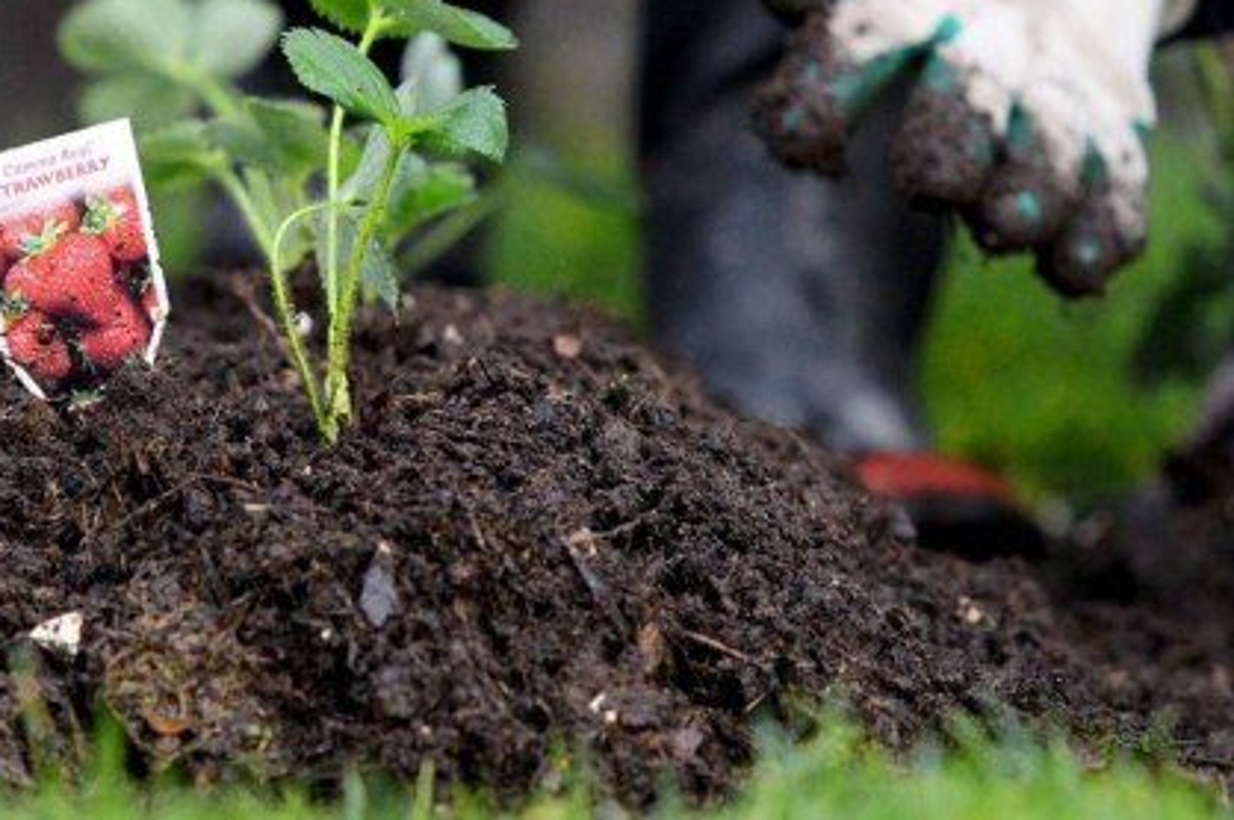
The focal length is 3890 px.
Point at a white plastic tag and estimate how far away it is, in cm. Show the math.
Pixel: (69, 258)
Edge pixels: (51, 140), (87, 393)
Size in pixels = sqrt((87 - 51)^2 + (393 - 140)^2) = 256 px
Real size: about 7.3 cm
Distance = focal length * real size / size in pixels = 3890 * 7.3 / 256 = 110.9 cm
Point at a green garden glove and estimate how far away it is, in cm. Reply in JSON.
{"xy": [987, 36], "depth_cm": 126.7}
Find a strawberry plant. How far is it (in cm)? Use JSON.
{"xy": [296, 140], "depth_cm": 118.5}
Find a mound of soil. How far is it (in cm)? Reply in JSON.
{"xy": [335, 567], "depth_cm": 104.1}
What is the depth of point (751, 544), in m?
1.096
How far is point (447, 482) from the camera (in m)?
1.068
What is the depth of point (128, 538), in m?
1.069
